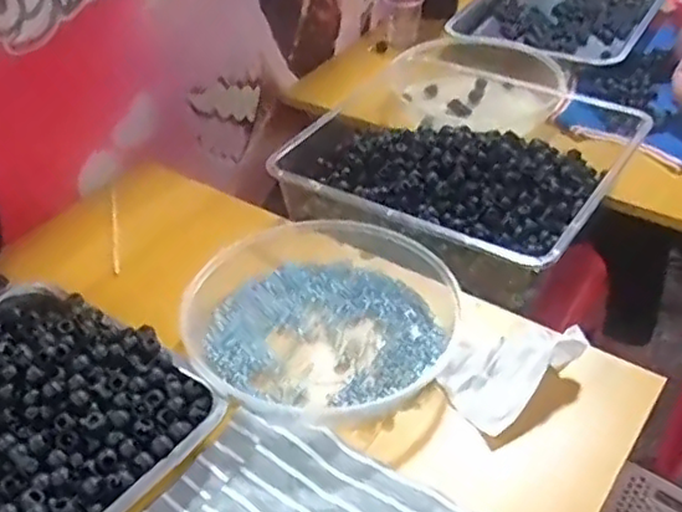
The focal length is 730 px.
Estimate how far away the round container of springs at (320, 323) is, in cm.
62.4
